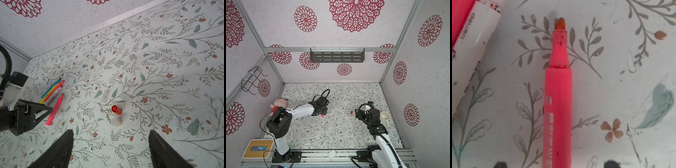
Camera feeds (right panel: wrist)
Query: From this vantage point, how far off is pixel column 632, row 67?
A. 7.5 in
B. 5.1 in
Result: B.
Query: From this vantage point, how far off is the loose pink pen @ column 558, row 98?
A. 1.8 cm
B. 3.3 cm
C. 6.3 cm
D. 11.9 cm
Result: D.
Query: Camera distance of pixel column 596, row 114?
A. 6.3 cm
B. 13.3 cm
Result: B.
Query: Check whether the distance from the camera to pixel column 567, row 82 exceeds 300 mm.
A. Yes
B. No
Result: B.
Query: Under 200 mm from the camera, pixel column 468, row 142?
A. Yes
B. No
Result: A.
